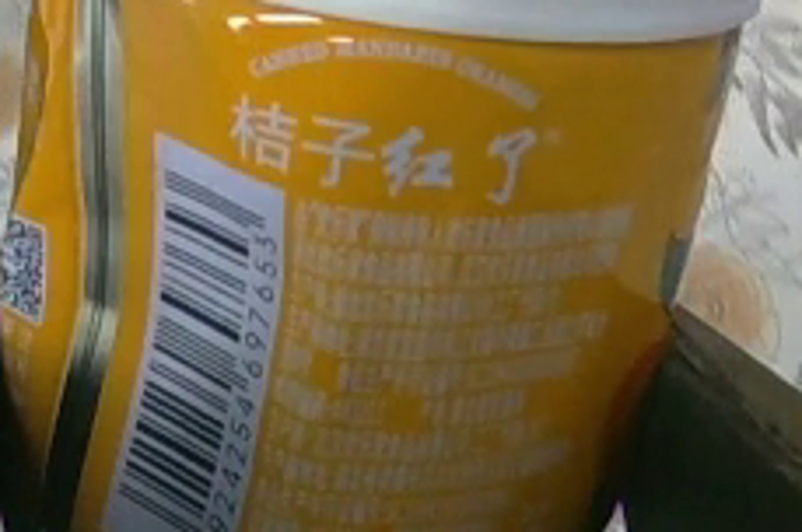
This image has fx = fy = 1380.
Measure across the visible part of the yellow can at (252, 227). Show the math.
True size: about 5.7 cm
Opposite edges: (17, 190), (670, 293)
Size in the image = sqrt((670 - 17)^2 + (293 - 190)^2) = 661 px
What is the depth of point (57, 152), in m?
0.112
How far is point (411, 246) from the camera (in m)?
0.101
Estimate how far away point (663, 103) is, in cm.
10.4
